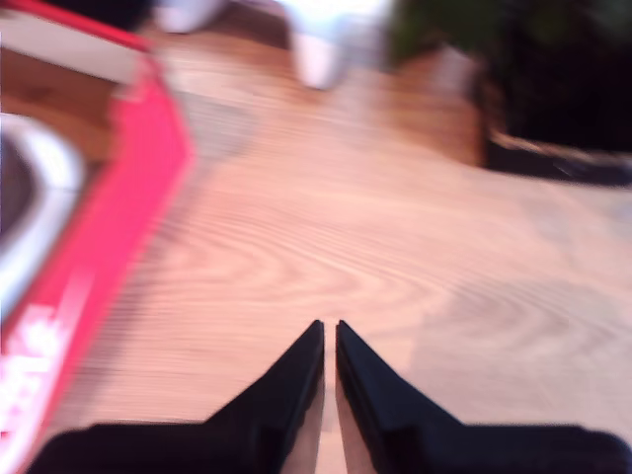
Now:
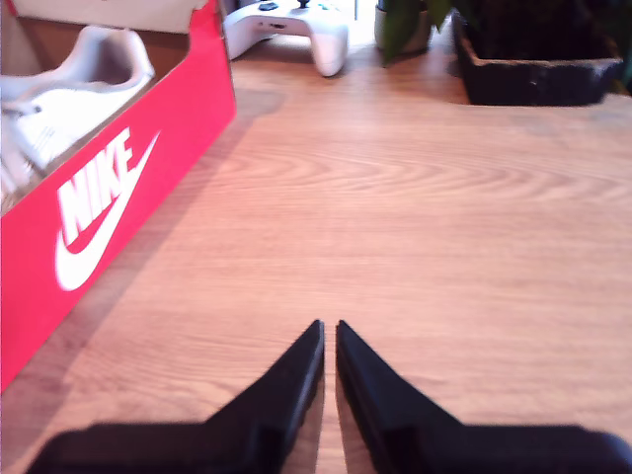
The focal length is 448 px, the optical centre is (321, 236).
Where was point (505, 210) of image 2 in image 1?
[485, 369]
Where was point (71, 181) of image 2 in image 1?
out of view
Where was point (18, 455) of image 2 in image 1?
out of view
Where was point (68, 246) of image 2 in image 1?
out of view
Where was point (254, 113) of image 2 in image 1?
[217, 152]
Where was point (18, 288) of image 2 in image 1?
out of view
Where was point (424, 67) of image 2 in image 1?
[435, 80]
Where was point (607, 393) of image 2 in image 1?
out of view
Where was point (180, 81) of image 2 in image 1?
[113, 199]
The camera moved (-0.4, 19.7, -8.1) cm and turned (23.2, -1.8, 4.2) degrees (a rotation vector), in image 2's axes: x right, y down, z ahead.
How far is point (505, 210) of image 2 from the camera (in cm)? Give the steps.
In image 1: (485, 369)
Lens distortion: small
Corrected for the turn = (485, 369) rotated by (-23.2, 1.8, -4.2) degrees = (563, 594)
Disparity in y = 594 - 210 = 384 px
Pixels from centre = 594 - 236 = 358 px
Depth = (focal length * move down - pixels from centre * move ahead) / disparity = (448 * 19.7 - 358 * (-8.1)) / 384 = (8825.6 - (-2899.8)) / 384 = 11725.4 / 384 = 30.5 cm
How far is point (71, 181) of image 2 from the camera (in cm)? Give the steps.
In image 1: out of view, so can't triangulate
Estimated depth: about 24.1 cm
